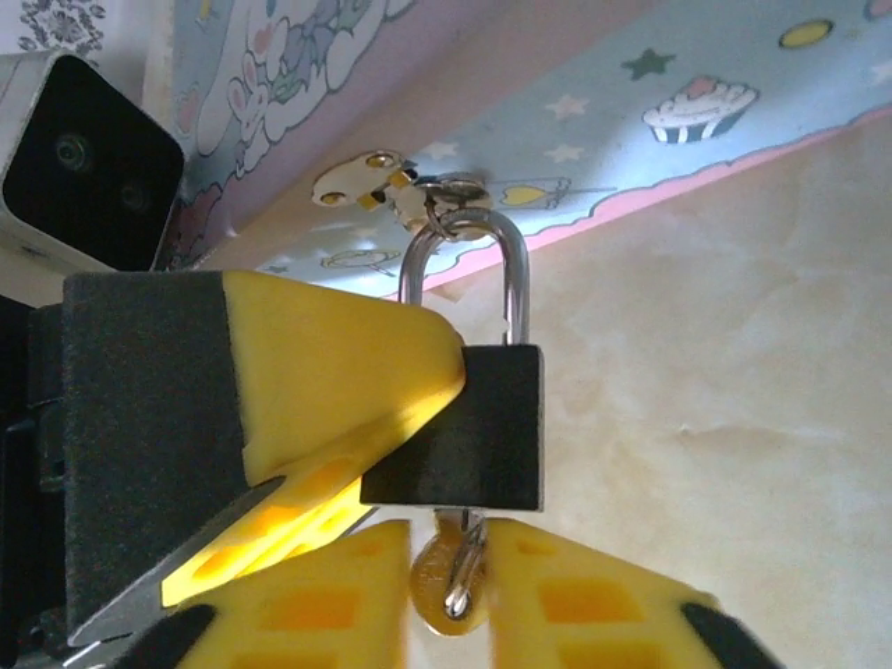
Prompt: which object is closer to the fingertips, the key at (449, 593) or the silver shackle at (513, 279)? select one please.
A. the key
B. the silver shackle
Response: A

Prompt: Which object has the smaller distance to the gripper's fingertips, the small metal latch at (443, 195) or the padlock at (481, 425)?
A. the small metal latch
B. the padlock
Response: B

